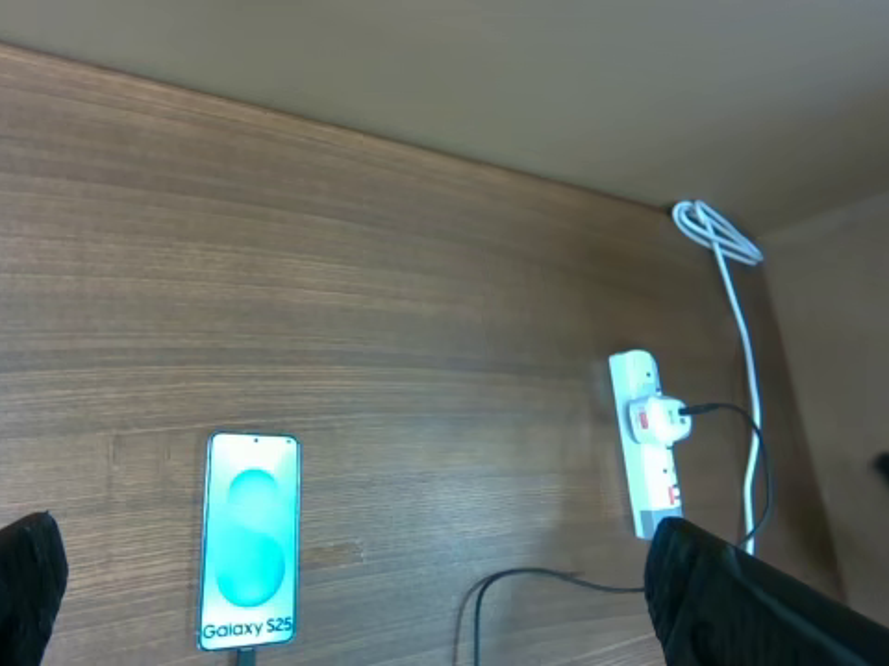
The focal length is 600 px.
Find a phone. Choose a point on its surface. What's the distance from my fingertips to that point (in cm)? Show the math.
Where the fingertips would meet: pixel (358, 546), depth ≈ 9.5 cm
Phone: pixel (254, 461), depth ≈ 44.3 cm
Forward = object depth - fingertip depth = 44.3 - 9.5 = 34.8 cm
Right of the fingertips ≈ -8.0 cm
Down from the fingertips ≈ 6.0 cm
Total distance = sqrt(forward^2 + right^2 + down^2) = sqrt(34.8^2 + (-8.0)^2 + 6.0^2) = 36.2 cm
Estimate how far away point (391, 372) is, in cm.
53.4
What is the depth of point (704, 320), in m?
0.81
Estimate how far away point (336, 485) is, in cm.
47.9
